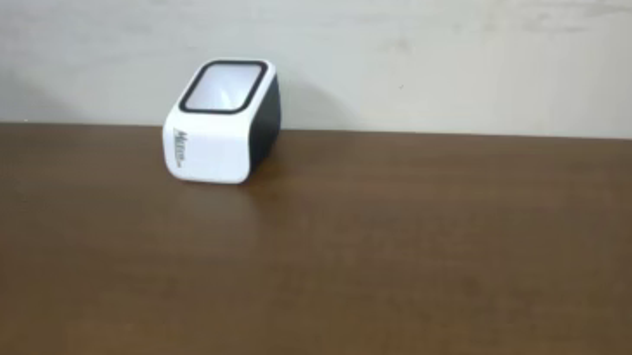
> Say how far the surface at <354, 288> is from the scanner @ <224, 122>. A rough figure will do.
Roughly 220mm
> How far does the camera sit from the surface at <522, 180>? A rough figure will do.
Roughly 509mm
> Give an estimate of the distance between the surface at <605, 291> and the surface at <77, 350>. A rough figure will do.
Roughly 349mm
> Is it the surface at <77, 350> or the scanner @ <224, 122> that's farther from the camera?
The scanner @ <224, 122>
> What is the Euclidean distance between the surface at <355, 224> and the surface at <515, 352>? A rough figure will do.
Roughly 179mm
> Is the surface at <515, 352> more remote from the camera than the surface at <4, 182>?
Nope
